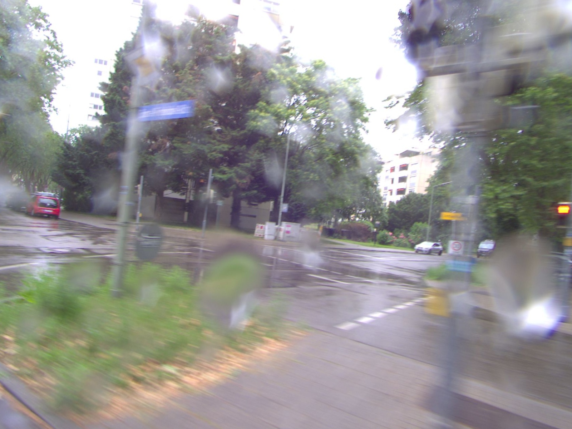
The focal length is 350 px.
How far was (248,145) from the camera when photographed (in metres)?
33.8

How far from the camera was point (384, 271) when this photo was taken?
53.1 ft

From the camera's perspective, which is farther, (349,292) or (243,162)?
(243,162)

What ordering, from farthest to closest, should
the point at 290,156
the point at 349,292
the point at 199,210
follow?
1. the point at 199,210
2. the point at 290,156
3. the point at 349,292

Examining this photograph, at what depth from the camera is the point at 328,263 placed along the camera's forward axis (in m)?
16.1

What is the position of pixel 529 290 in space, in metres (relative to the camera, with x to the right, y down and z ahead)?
(9.37, 2.81, 13.49)

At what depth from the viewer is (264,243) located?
25323mm

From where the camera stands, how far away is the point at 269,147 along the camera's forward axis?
1133 inches

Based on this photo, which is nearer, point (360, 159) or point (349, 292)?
point (349, 292)

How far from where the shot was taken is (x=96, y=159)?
3233 cm

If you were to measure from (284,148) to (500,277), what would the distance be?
18.8 metres

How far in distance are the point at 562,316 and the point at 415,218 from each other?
55.9 m

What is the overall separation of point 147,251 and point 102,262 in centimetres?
394

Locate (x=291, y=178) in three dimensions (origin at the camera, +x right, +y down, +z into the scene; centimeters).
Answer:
(53, -290, 3021)

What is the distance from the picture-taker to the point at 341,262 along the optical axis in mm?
17615

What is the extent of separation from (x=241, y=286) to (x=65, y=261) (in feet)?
67.1

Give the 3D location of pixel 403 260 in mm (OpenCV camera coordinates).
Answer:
(8092, 3050, 24159)

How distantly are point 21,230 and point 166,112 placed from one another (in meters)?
13.7

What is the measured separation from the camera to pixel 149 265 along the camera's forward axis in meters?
5.85

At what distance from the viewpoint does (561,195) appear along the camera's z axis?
25659 mm

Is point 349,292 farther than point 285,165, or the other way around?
point 285,165

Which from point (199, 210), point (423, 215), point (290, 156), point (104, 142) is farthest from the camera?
point (423, 215)

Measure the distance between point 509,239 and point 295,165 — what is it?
16.7 m
